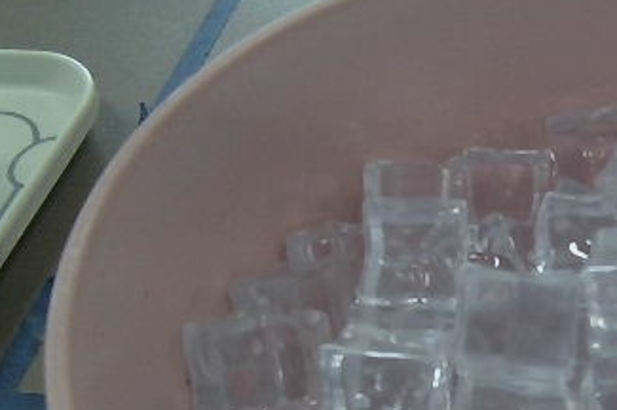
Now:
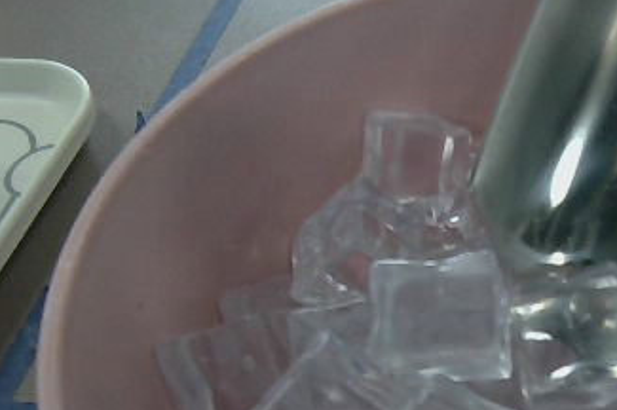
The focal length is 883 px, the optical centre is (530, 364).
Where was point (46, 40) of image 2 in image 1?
[48, 32]
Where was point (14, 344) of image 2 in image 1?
[17, 335]
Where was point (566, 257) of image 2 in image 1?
moved
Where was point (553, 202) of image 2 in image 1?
moved
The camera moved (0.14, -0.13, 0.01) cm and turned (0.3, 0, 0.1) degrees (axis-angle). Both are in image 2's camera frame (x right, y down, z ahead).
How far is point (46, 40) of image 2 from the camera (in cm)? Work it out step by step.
Same point in image 1: (48, 32)
Lens distortion: small
Without the rotation = (48, 32) rotated by (-0.3, 0, -0.1) degrees = (48, 38)
Parallax in x = 48 - 46 = 2 px, too small to triangulate
Estimated depth ≈ 37.2 cm
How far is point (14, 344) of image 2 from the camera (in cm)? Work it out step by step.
Same point in image 1: (17, 335)
Lens distortion: small
Without the rotation = (17, 335) rotated by (-0.3, 0, -0.1) degrees = (17, 341)
Parallax in x = 17 - 14 = 3 px, too small to triangulate
Estimated depth ≈ 26.8 cm
